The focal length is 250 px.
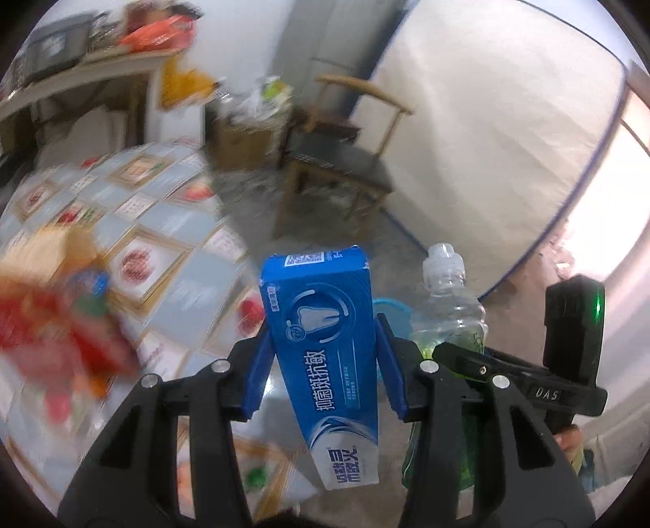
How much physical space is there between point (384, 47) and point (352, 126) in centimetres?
78.1

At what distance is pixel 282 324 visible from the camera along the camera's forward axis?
10.6 centimetres

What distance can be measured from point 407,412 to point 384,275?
1.133 m

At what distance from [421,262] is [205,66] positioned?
2.099 m

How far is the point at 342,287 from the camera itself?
10.3 cm

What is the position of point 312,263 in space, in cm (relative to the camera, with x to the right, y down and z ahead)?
(-0.6, 0.2, 10.9)

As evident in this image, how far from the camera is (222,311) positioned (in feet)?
0.916

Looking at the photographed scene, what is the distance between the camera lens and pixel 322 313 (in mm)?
105

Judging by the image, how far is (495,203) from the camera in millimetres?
1051

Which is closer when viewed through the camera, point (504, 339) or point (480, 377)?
point (480, 377)

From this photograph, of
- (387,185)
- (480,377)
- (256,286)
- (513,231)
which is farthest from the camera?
(513,231)

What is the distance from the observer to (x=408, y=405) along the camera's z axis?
0.066m

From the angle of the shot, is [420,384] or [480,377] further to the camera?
[480,377]

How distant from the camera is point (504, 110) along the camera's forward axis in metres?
0.869

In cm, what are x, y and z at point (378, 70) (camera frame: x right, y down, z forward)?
(36.1, -129.9, 133.1)

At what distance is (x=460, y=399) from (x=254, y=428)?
8.62 inches

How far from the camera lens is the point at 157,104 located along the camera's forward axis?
0.833 m
